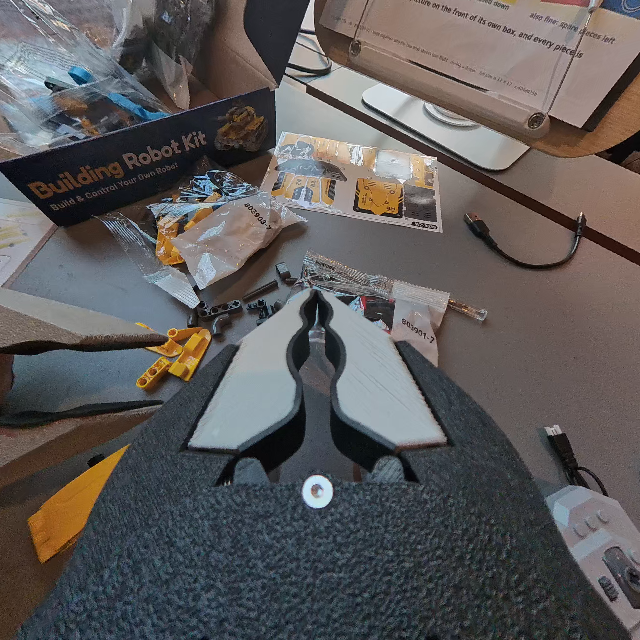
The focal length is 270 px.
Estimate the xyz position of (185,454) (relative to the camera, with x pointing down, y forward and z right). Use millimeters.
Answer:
(31, 62, -31)

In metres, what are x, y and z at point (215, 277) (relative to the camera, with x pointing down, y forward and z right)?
(-0.031, 0.196, -0.076)

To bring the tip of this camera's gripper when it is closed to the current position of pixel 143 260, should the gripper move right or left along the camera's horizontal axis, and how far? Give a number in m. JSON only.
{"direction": "left", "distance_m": 0.148}

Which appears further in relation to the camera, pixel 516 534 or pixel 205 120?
pixel 205 120

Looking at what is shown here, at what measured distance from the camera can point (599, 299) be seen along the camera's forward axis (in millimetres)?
245

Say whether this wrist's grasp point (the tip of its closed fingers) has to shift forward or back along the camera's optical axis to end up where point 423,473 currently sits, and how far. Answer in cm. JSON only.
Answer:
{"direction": "back", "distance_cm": 9.4}

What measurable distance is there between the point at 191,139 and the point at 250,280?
0.479 feet

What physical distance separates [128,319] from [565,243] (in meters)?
0.411

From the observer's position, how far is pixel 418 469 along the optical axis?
0.059m

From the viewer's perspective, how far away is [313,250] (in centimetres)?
24.6

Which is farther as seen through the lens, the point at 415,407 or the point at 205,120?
the point at 205,120

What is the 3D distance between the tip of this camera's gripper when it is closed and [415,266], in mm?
135

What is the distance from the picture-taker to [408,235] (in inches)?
10.47

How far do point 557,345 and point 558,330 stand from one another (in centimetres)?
1.5

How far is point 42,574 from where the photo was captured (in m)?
0.135

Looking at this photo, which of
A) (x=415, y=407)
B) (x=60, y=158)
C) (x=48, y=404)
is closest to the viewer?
(x=415, y=407)

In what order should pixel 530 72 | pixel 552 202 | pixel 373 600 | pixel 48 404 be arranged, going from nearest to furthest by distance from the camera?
pixel 373 600 → pixel 48 404 → pixel 530 72 → pixel 552 202

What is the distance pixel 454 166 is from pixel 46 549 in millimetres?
466

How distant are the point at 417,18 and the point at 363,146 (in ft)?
0.367

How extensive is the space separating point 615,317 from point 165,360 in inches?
14.60

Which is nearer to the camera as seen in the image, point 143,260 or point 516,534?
point 516,534

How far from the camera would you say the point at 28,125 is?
244 mm

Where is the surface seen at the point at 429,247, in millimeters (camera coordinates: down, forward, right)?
(-70, 260, 106)

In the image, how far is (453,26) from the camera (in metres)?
0.248

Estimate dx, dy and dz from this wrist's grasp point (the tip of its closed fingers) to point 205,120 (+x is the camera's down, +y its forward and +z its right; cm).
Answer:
(-16.6, 8.9, -10.3)

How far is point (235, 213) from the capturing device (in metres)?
0.216

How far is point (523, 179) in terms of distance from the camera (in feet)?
1.061
